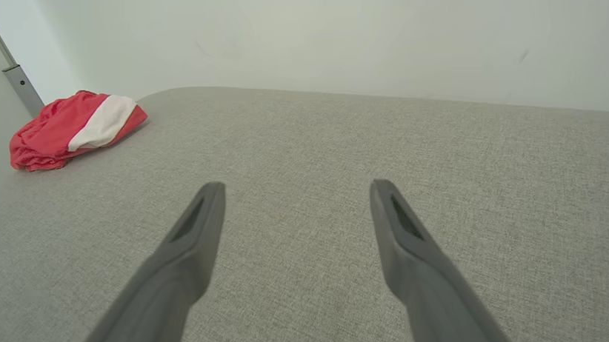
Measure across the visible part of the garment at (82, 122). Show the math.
Physical size ≈ 16.1 cm
Opposite edges: (10, 155), (133, 100)
Apparent size = sqrt((133 - 10)^2 + (155 - 100)^2) = 135 px
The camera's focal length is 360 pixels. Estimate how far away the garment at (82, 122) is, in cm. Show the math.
Distance from the camera = focal length * physical size / apparent size = 360 * 16.1 / 135 = 42.9 cm
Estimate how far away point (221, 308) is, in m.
0.212
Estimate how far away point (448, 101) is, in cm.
37.0
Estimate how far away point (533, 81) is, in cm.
46.8
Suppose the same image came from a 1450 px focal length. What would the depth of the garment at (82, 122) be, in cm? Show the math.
Distance from the camera = focal length * physical size / apparent size = 1450 * 16.1 / 135 = 172.9 cm
